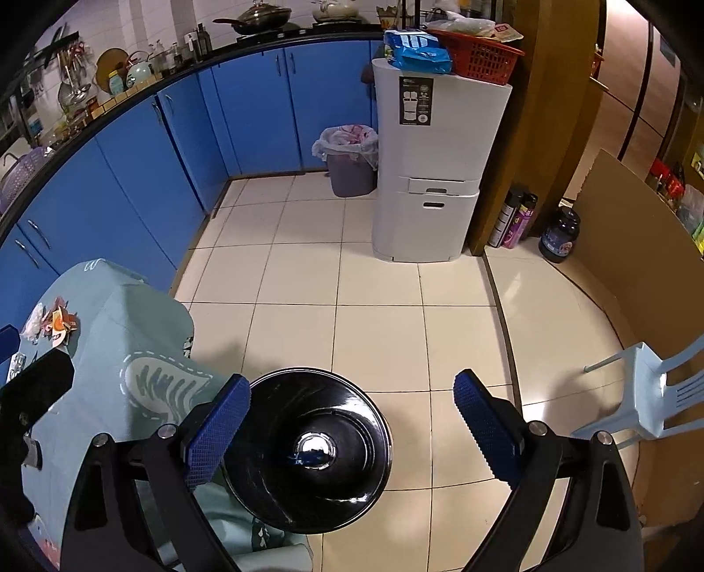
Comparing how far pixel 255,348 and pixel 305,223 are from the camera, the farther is pixel 305,223.
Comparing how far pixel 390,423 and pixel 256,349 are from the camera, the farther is pixel 256,349.
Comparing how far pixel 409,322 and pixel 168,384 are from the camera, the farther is pixel 409,322.
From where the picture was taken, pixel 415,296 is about 0.932 metres away.
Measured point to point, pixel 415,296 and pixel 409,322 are 0.104 metres apart.
